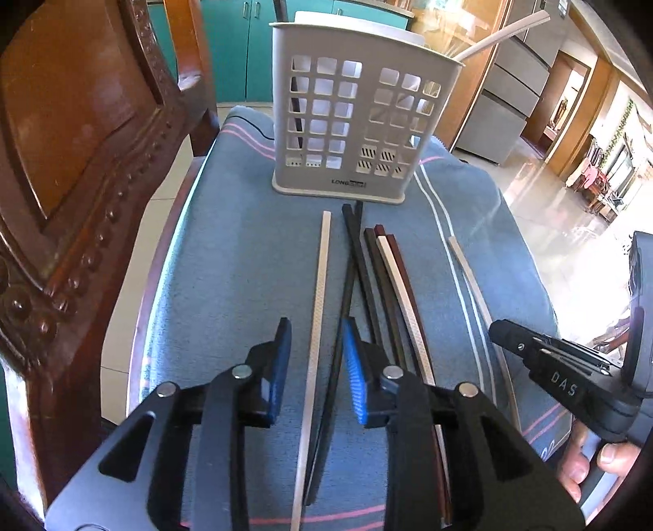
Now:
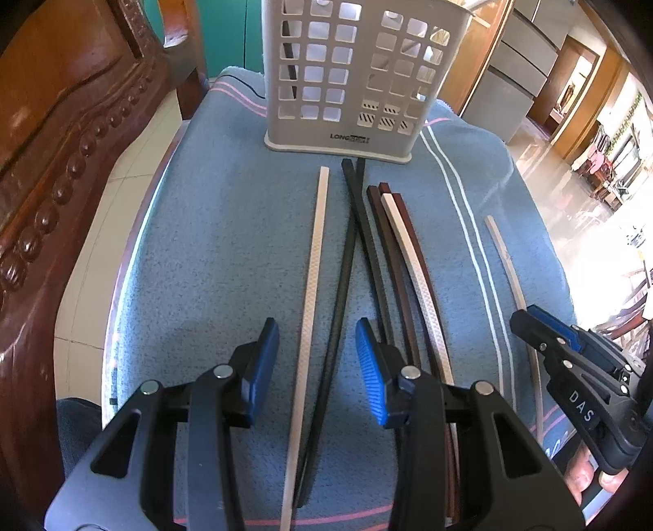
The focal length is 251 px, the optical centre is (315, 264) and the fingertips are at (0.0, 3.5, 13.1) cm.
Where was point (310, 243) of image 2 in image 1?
[316, 281]
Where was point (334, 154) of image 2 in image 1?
[335, 197]
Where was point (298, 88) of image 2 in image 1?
[304, 139]
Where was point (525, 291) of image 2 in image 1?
[508, 316]
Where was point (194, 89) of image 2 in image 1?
[205, 127]
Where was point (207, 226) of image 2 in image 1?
[226, 266]
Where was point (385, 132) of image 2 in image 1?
[381, 177]
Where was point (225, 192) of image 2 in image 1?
[240, 234]
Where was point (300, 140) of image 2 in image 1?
[304, 185]
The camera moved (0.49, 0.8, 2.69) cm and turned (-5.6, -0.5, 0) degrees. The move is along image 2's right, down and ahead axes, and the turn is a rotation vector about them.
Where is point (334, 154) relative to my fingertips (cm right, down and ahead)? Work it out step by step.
In image 1: (335, 197)
Lens distortion: too large to triangulate
Depth by eye ≈ 20.3 cm
Right of the camera ≈ 1.6 cm
Down from the camera ≈ -9.5 cm
From the fingertips = (right, down, depth) - fingertips = (1.6, -9.5, 20.3) - (0.0, 3.5, 13.1) = (1.6, -13.0, 7.2) cm
Between the fingers? no
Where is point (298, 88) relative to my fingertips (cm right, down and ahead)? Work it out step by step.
In image 1: (304, 139)
Lens distortion: too large to triangulate
Depth by eye ≈ 15.1 cm
Right of the camera ≈ -1.2 cm
Down from the camera ≈ -12.8 cm
From the fingertips = (right, down, depth) - fingertips = (-1.2, -12.8, 15.1) - (0.0, 3.5, 13.1) = (-1.2, -16.3, 2.0) cm
Between the fingers? no
